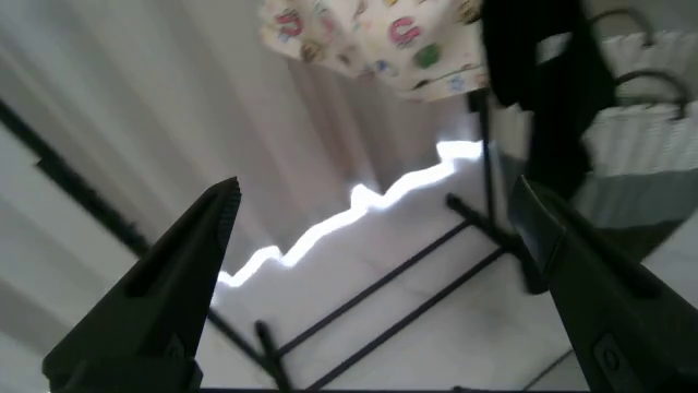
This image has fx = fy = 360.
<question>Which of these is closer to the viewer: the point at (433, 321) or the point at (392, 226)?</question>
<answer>point at (433, 321)</answer>
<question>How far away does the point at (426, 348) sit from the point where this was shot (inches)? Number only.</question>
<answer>34.4</answer>
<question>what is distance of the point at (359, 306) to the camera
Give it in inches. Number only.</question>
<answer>39.6</answer>
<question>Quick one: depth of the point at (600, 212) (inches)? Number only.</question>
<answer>28.9</answer>
